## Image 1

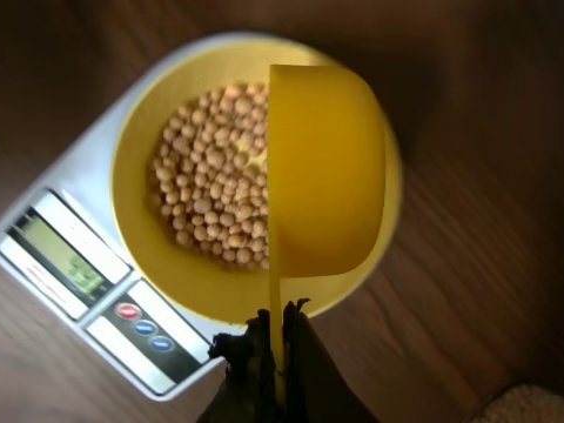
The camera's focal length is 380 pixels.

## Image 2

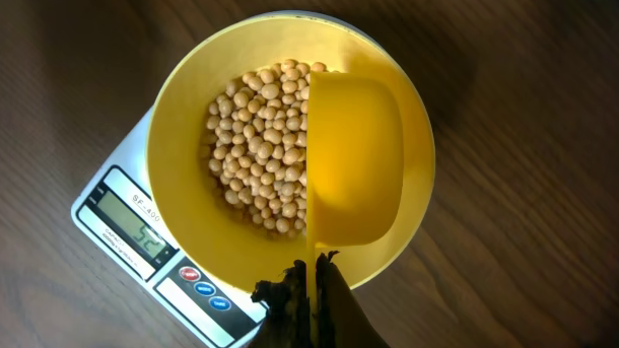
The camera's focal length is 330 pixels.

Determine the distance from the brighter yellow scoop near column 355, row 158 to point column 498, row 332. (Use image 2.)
I'd say 21.8 centimeters.
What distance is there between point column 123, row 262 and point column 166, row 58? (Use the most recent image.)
They're about 14.2 centimeters apart.
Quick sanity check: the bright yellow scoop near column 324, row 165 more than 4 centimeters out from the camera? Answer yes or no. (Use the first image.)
yes
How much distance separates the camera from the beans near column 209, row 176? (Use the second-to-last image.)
Its depth is about 18.7 centimeters.
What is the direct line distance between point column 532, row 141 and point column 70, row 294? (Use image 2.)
Roughly 34.7 centimeters.
